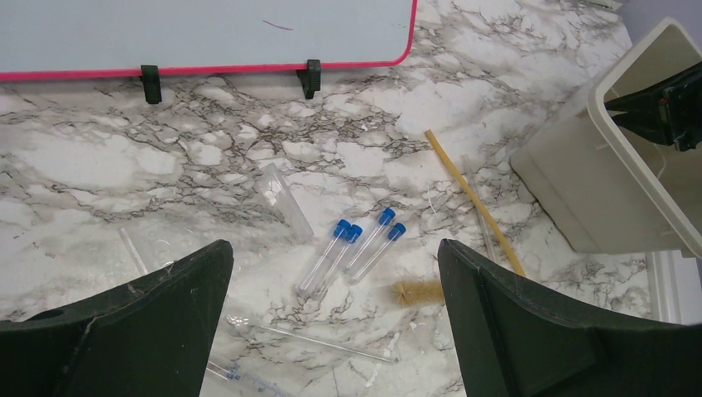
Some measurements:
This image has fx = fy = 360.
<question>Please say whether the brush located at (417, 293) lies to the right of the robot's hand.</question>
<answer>Yes</answer>
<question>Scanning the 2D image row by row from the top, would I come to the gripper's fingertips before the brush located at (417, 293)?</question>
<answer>Yes</answer>
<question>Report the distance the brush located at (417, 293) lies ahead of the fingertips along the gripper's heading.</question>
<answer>About 3.5 in</answer>
